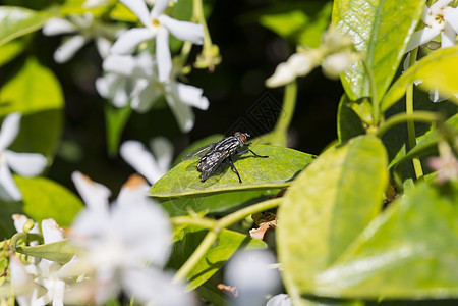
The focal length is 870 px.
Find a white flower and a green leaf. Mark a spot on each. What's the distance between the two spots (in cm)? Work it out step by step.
White flower: at (148, 88), depth ≈ 15.9 cm
Green leaf: at (229, 180), depth ≈ 11.6 cm
Offset in the image plane ≈ 2.2 cm
Depth offset = 15.9 − 11.6 = 4.3 cm
Total distance = √(offset in the image plane² + depth offset²) = √(2.2² + 4.3²) = 4.8 cm
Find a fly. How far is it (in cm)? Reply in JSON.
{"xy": [221, 154], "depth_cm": 12.1}
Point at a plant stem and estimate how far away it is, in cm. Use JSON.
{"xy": [411, 122], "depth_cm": 11.2}
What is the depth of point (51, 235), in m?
0.12
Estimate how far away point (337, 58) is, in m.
0.10
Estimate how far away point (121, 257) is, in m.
0.09
